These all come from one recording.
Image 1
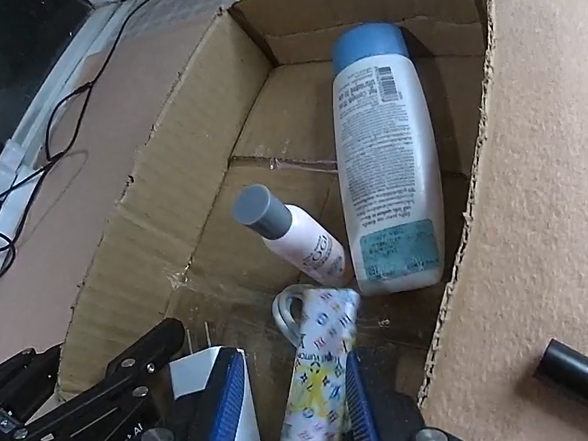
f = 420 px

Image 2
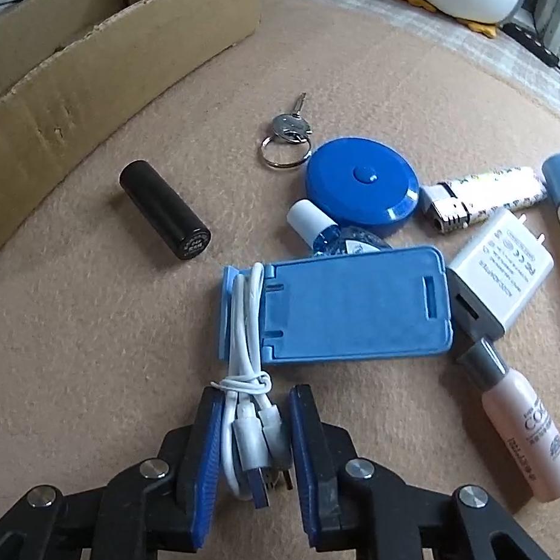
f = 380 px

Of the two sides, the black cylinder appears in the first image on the right.
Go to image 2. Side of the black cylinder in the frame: left.
